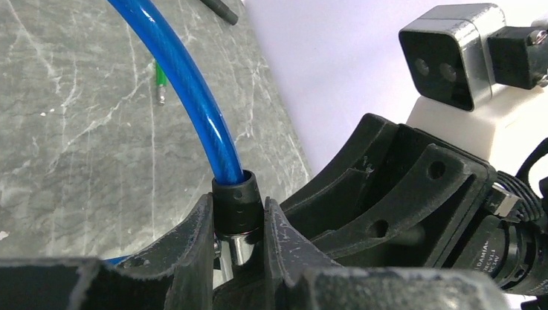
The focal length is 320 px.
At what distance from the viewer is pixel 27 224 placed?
0.257m

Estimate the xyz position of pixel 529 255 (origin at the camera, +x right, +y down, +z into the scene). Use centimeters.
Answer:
(13.2, 5.2, 17.0)

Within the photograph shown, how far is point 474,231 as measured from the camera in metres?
0.138

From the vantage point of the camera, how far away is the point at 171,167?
0.409 metres

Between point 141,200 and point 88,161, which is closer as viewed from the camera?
point 88,161

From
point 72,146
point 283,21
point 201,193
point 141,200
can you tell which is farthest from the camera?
point 283,21

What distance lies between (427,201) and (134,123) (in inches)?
13.92

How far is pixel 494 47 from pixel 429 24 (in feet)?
0.093

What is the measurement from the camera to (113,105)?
0.374m

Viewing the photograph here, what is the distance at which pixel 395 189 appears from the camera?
141 mm

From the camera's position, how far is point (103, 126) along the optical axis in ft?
1.154

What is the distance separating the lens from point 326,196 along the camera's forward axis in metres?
0.168

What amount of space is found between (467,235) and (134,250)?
30.2 centimetres

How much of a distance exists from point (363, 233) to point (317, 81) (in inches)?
26.73

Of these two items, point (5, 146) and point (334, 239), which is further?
point (5, 146)

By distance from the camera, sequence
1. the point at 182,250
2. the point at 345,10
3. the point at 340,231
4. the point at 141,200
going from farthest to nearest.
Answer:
the point at 345,10
the point at 141,200
the point at 340,231
the point at 182,250

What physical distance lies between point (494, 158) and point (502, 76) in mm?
35

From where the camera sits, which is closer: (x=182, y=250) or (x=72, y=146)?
(x=182, y=250)

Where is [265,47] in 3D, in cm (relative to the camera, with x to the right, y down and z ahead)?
(-2.2, -27.1, 81.8)

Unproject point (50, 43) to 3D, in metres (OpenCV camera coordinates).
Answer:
(-0.244, -0.122, 0.339)

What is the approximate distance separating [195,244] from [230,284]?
0.205 ft

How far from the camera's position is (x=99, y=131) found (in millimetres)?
345

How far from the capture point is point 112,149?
1.150 ft
